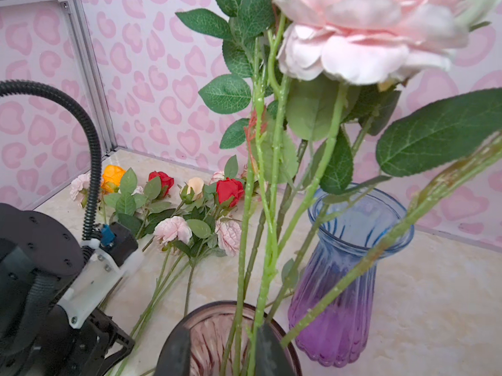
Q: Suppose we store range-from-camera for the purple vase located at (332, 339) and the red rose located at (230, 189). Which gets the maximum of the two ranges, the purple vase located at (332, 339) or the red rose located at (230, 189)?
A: the red rose
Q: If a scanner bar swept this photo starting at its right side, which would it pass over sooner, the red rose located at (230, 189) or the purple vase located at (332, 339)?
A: the purple vase
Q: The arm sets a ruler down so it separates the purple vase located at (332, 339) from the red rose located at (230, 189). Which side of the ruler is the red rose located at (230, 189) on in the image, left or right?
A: left
